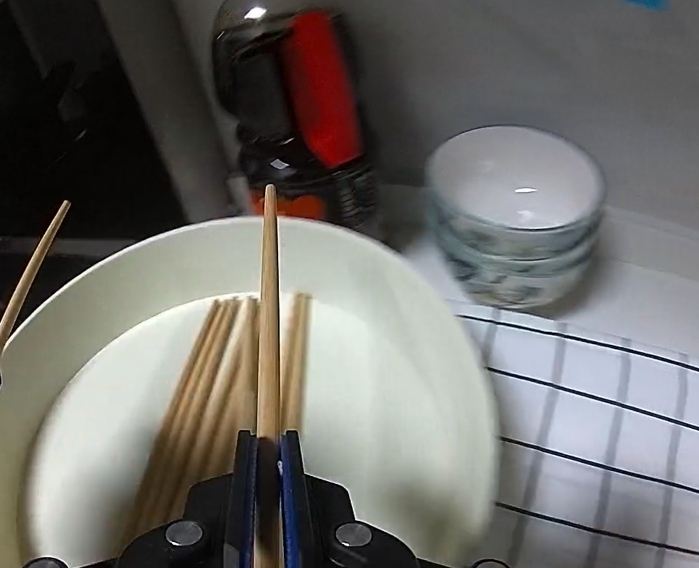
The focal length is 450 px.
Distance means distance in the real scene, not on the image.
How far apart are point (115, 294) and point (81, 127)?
6.56 inches

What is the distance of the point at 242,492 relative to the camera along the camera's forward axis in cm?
8.5

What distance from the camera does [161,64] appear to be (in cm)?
31.0

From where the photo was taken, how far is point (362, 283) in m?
0.27

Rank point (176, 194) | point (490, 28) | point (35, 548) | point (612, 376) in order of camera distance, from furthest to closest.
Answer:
point (176, 194), point (490, 28), point (612, 376), point (35, 548)

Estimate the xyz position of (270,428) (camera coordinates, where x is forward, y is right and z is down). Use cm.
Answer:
(12.0, -2.2, 4.1)

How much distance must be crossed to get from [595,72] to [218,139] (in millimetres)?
333

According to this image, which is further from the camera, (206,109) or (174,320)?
(206,109)

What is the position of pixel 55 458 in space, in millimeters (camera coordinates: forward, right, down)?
(222, -185, 109)

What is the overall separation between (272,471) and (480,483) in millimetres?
84

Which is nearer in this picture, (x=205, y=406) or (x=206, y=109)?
(x=205, y=406)

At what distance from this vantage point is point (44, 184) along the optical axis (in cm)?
38.7

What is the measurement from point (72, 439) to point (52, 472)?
1.04 inches

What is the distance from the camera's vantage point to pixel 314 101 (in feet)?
0.81

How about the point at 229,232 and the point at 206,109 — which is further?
the point at 206,109

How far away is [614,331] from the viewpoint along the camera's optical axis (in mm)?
290

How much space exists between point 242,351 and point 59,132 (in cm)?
27.8

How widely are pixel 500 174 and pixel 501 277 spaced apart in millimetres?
75

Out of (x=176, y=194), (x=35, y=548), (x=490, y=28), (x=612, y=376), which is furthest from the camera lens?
(x=176, y=194)

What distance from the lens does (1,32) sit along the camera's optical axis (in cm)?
25.5

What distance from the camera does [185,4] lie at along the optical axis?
0.31m

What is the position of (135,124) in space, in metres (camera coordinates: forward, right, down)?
(0.311, -0.163, -0.133)

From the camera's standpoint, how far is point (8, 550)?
16.4 cm
